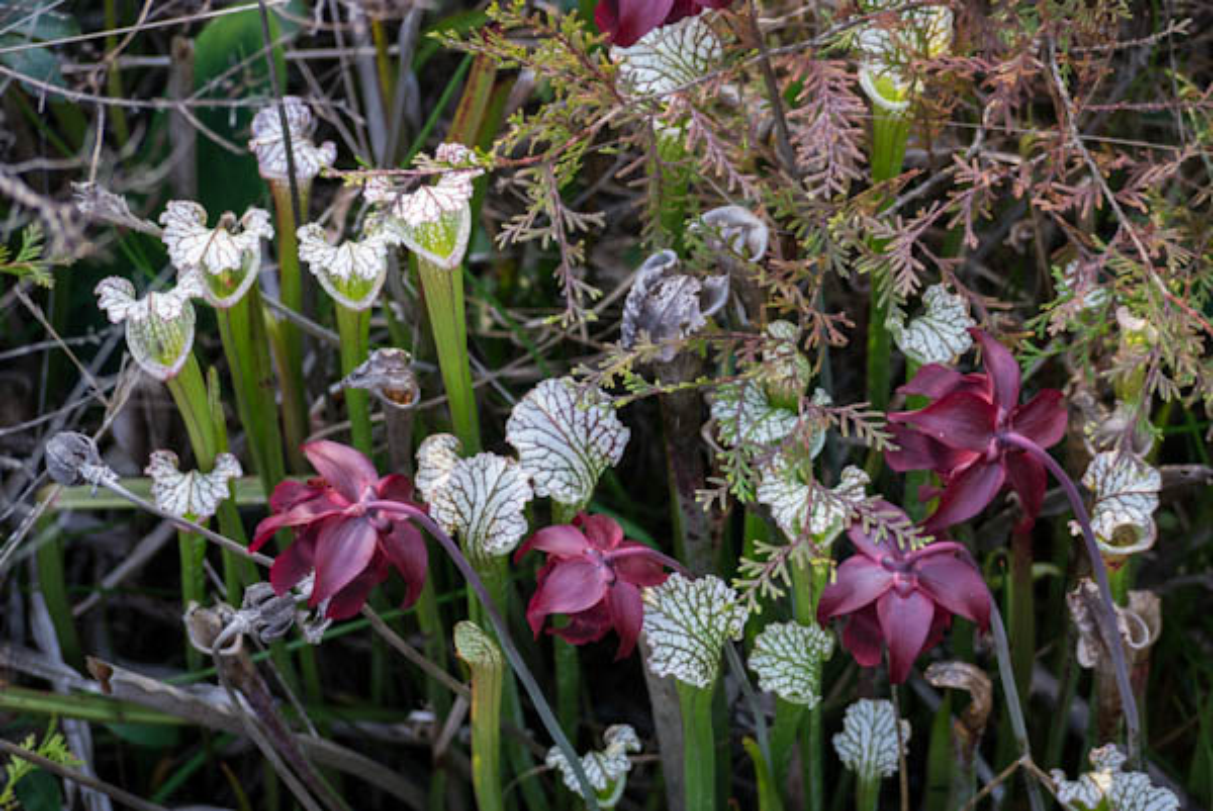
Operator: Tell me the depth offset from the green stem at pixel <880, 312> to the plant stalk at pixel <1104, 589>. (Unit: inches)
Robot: -5.5 inches
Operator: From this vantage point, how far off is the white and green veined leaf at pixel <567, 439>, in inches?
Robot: 30.9 inches
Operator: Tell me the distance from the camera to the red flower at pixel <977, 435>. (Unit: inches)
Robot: 29.0 inches
